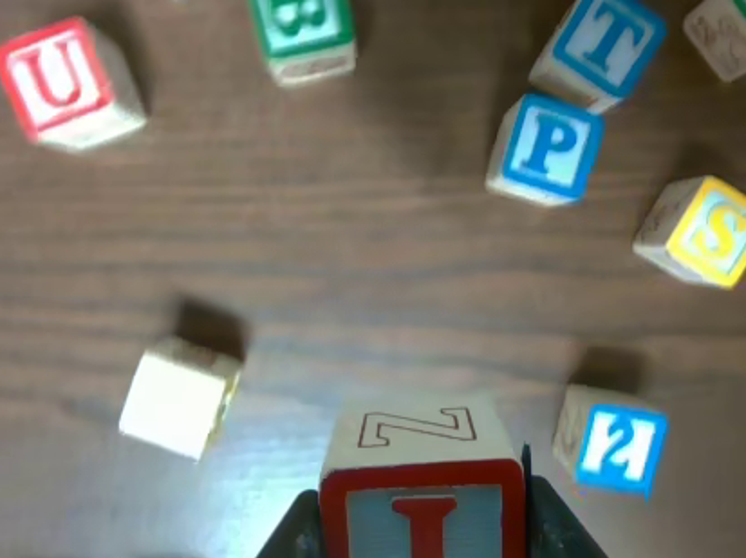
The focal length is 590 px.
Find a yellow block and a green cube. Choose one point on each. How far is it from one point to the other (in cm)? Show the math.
Yellow block: pixel (725, 224), depth ≈ 20.5 cm
Green cube: pixel (302, 51), depth ≈ 19.0 cm
Gap in the image plane ≈ 15.6 cm
Depth gap = 20.5 − 19.0 = 1.5 cm
Distance = √(gap in the image plane² + depth gap²) = √(15.6² + 1.5²) = 15.7 cm
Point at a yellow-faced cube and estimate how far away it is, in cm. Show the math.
Pixel: (186, 376)
Edge pixels: (161, 445), (198, 347)
Apparent size = √((198 − 161)² + (445 − 347)²) = 105 px
Real size ≈ 3.7 cm
Distance from the camera = focal length × real size ÷ apparent size = 590 × 3.7 ÷ 105 = 20.8 cm
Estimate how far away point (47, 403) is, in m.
0.231
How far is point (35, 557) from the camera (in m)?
0.239
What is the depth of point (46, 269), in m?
0.224
